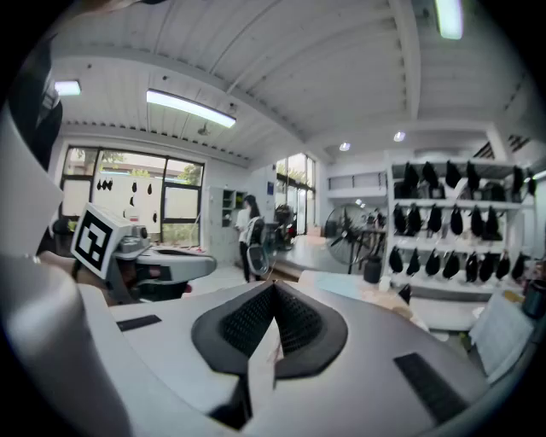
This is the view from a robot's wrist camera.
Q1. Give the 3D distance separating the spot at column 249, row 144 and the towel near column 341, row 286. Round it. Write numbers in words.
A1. Three hundred fourteen centimetres.

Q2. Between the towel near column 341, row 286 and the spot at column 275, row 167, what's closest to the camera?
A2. The towel near column 341, row 286.

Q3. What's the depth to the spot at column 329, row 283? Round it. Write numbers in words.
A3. Eighty-five centimetres.

